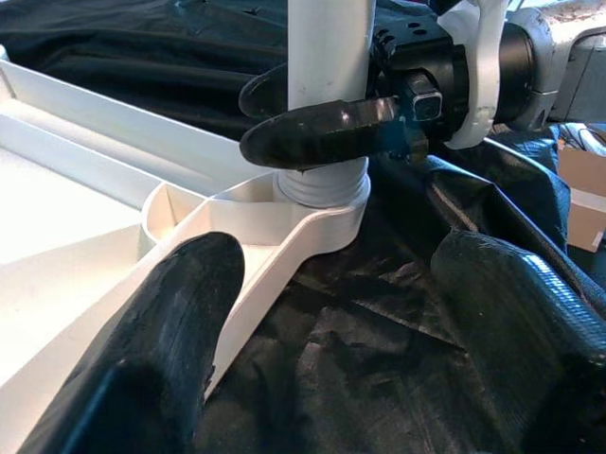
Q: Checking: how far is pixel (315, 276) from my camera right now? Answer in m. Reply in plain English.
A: Pixel (315, 276) appears at a camera distance of 0.208 m.
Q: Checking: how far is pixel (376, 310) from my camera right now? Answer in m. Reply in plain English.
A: Pixel (376, 310) appears at a camera distance of 0.194 m.
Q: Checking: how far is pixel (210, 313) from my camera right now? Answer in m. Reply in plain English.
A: Pixel (210, 313) appears at a camera distance of 0.076 m.
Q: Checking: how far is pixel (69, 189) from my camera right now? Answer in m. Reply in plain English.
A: Pixel (69, 189) appears at a camera distance of 0.224 m.
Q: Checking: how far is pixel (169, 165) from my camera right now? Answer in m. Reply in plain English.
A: Pixel (169, 165) appears at a camera distance of 0.244 m.
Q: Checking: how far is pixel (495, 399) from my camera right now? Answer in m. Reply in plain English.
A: Pixel (495, 399) appears at a camera distance of 0.072 m.
